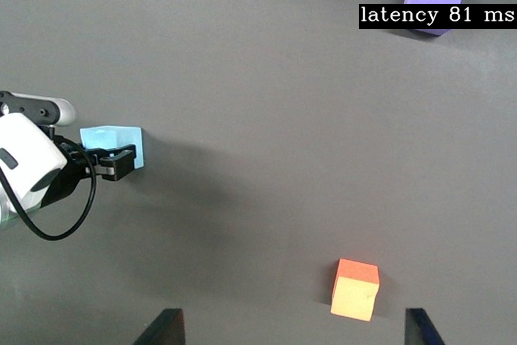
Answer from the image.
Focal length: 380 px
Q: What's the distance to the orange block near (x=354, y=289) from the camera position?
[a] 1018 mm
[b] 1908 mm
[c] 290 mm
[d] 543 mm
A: d
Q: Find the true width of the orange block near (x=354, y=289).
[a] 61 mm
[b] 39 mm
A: a
